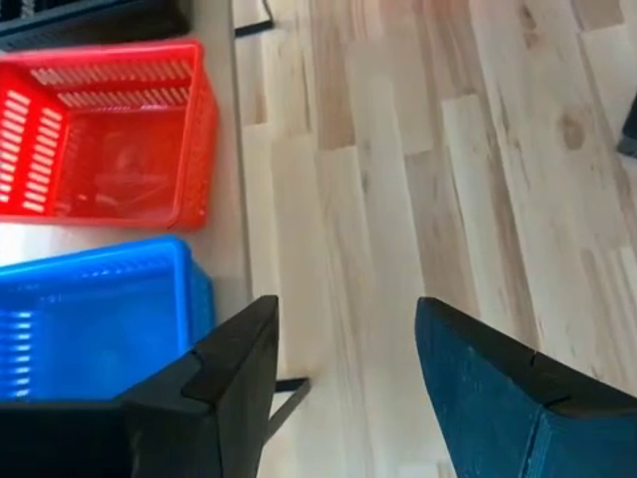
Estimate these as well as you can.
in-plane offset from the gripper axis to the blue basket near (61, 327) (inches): 7.2 left, then 3.8 down
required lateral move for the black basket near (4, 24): left
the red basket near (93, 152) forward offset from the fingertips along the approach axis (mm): 225
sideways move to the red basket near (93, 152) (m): 0.177 left
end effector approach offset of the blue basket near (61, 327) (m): 0.156
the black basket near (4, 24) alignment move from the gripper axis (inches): 8.6 left, then 3.8 up
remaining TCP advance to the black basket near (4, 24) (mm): 219
